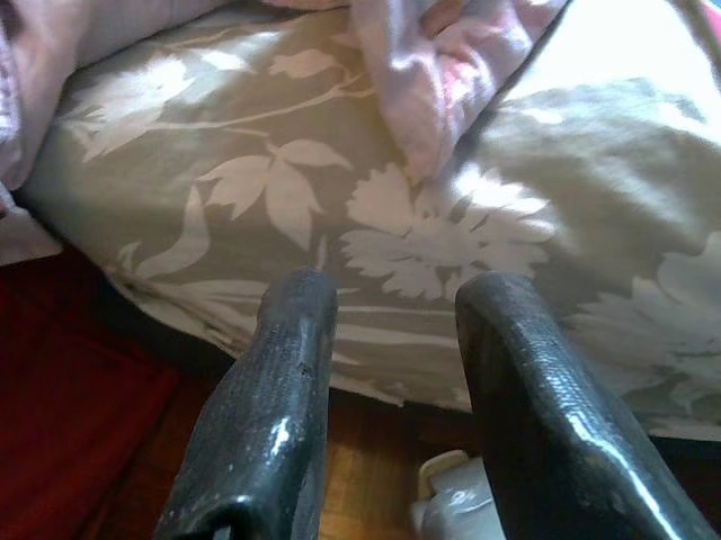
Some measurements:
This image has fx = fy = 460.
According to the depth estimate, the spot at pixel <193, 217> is 27.1 cm from the camera.
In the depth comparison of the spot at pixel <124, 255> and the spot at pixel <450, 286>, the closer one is the spot at pixel <450, 286>.
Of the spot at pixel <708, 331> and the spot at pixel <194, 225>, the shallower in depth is the spot at pixel <708, 331>.
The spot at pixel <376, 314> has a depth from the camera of 28.7 cm.
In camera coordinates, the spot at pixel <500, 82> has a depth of 22.3 cm.
